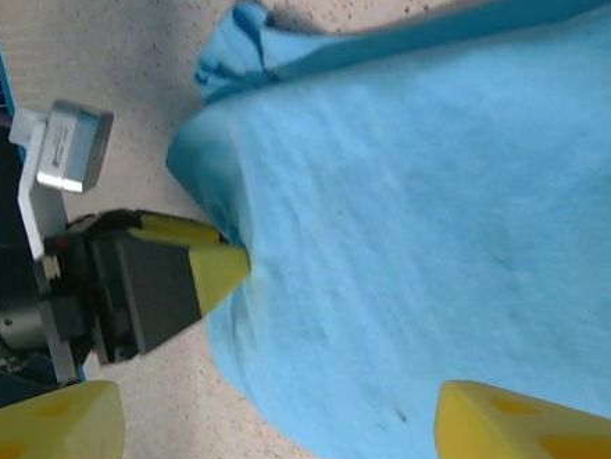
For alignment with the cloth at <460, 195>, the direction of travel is right.
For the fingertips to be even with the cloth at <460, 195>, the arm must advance 10 cm.
